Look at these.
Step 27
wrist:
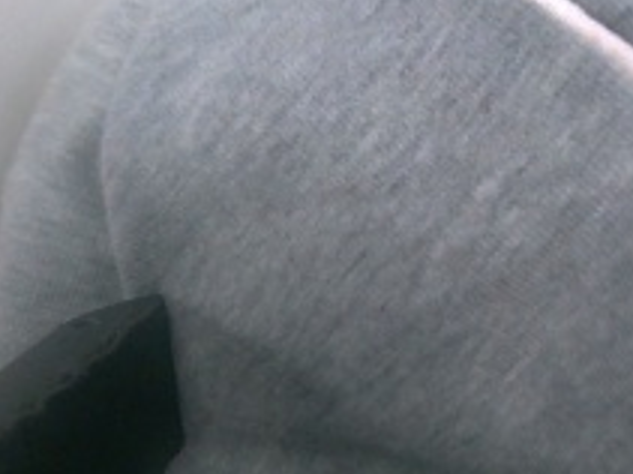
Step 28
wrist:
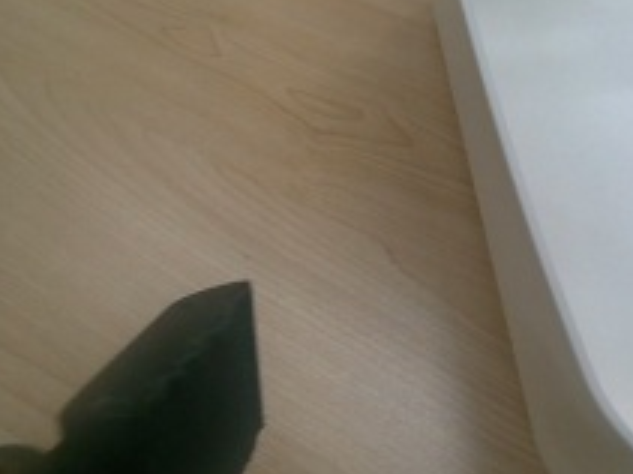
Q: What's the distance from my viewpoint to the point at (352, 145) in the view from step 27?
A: 4 inches
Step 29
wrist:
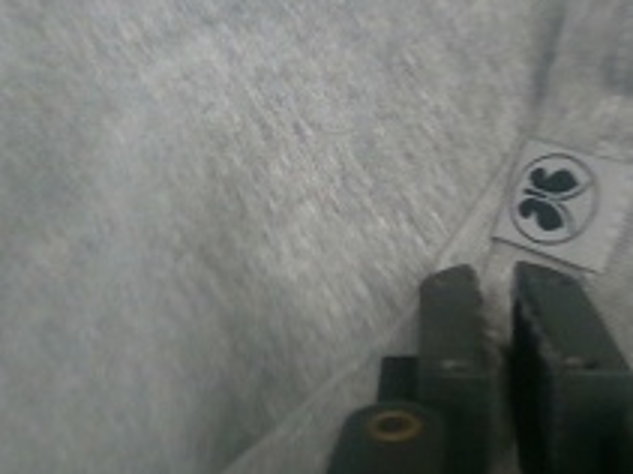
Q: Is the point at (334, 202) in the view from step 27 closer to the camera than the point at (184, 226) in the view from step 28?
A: yes
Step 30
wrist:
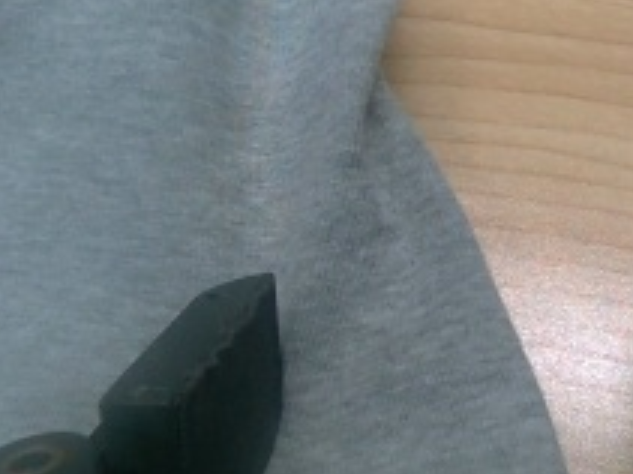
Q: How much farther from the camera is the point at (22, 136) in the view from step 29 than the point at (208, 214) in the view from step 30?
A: 1 inch
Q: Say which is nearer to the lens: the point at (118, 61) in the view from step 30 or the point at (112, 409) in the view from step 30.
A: the point at (112, 409) in the view from step 30
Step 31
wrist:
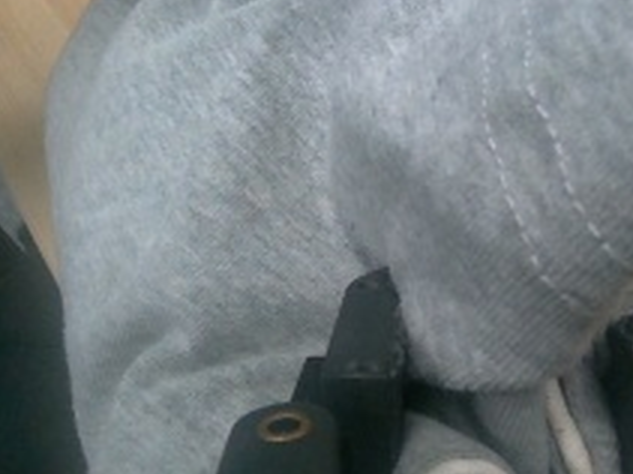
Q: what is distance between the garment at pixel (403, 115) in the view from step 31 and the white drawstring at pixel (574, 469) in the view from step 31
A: 2 inches
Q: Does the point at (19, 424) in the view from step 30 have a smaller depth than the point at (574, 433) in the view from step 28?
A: yes
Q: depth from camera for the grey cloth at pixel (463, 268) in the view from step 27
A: 3 inches
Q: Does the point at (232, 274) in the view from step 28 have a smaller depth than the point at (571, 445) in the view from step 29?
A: no
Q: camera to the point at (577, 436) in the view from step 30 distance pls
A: 4 inches
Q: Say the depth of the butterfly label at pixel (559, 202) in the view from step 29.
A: 5 inches
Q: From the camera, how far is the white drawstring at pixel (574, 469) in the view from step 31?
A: 3 inches
